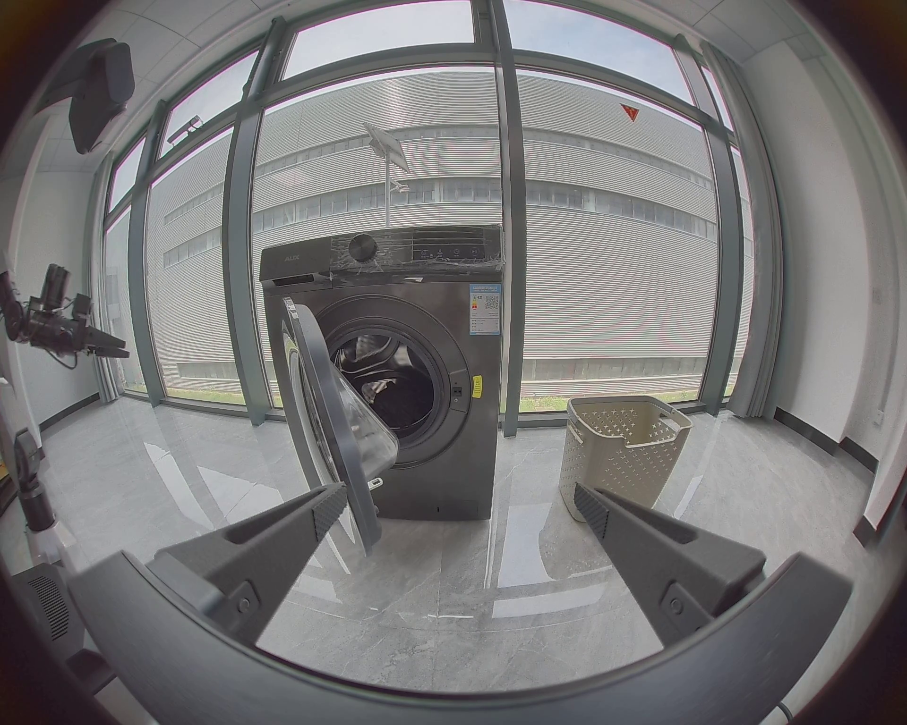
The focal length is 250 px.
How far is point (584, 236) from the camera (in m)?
1.014
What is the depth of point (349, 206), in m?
1.033
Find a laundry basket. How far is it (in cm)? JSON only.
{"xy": [625, 442], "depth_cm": 54.1}
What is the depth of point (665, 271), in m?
1.043
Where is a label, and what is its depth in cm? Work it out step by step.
Position in the image: (483, 295)
Edge pixels: (485, 283), (485, 334)
Size in pixels = 334 - 283 = 51 px
Physical size: about 10.8 cm
Distance = focal length * physical size / size in pixels = 250 * 10.8 / 51 = 52.9 cm
